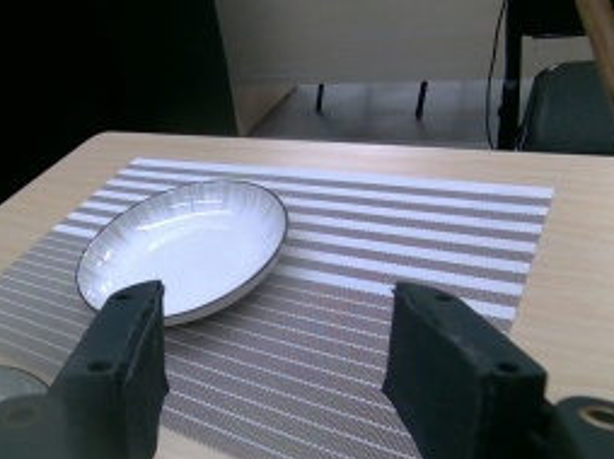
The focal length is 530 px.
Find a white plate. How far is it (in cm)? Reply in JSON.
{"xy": [199, 237], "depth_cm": 47.9}
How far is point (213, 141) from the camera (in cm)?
62.7
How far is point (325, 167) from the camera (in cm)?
51.7
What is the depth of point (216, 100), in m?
1.568
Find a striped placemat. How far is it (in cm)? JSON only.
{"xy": [276, 363], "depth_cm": 35.0}
